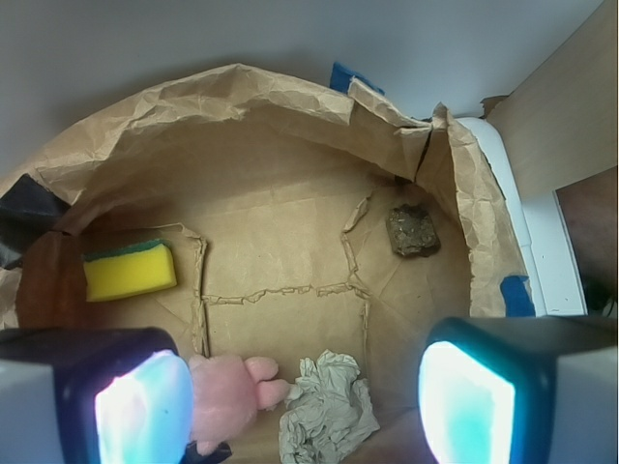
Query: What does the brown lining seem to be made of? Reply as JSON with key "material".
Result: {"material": "paper"}
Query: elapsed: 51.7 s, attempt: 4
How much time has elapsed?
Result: 51.7 s
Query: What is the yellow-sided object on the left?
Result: A sponge
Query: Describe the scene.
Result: The view looks down into a container lined with wrinkled brown paper, with bits of blue and black tape around the edges. Inside are a yellow and green sponge, a pink plush toy, a crumpled pale grey cloth or paper, and a small dark brown lump. Two glowing gripper fingers show at the bottom corners.
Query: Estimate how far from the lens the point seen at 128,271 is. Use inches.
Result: 7.6
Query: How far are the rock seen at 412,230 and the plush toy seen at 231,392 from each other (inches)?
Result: 5.6
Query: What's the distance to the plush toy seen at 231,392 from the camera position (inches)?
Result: 6.5
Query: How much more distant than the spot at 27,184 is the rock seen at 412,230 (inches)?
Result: 3.0
